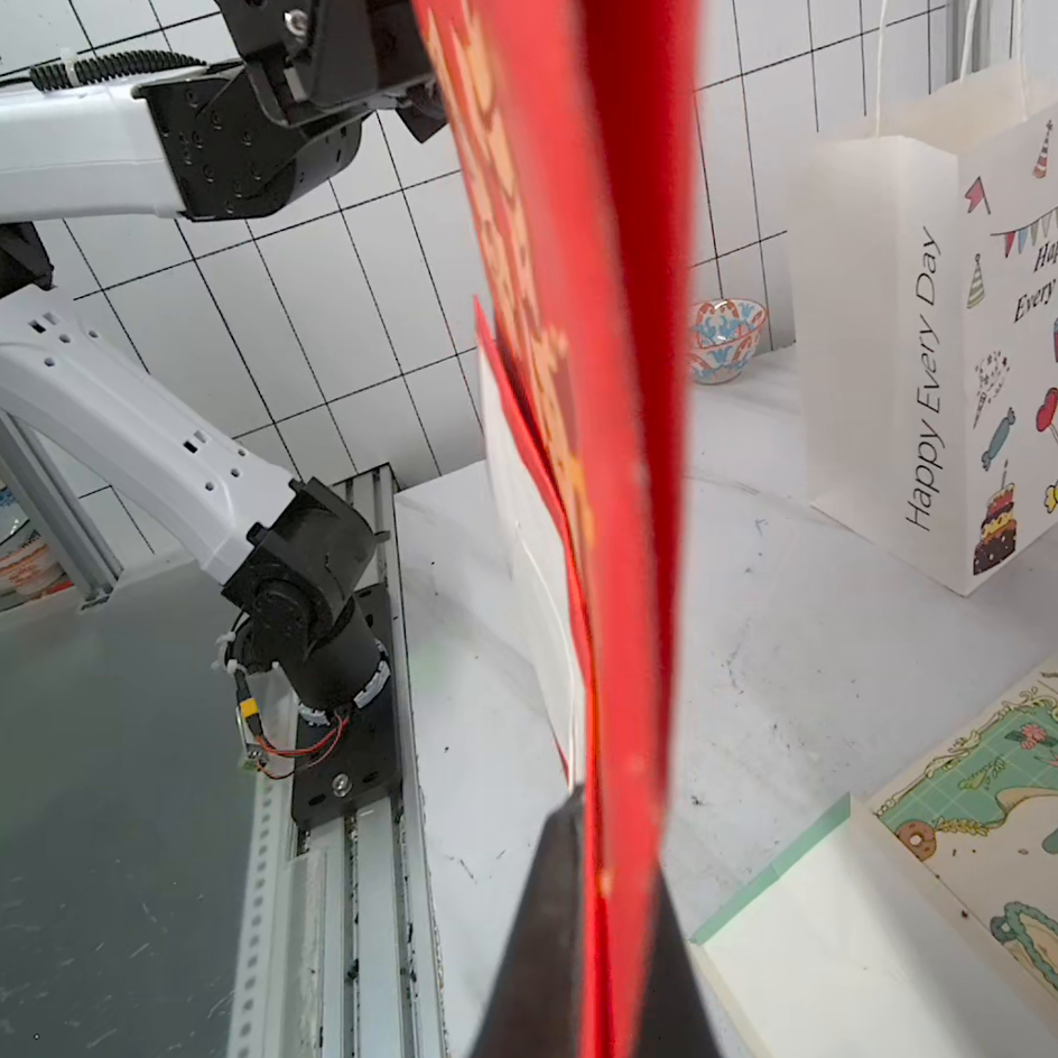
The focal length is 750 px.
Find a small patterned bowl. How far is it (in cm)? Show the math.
Pixel: (726, 341)
Edges: (729, 298), (729, 380)
Size in the image = 380 - 298 = 82 px
Real size: about 9.0 cm
Distance = focal length * real size / size in the image = 750 * 9.0 / 82 = 82.3 cm
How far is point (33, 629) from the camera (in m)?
0.717
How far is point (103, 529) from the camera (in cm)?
74.2
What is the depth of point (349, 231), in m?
0.715
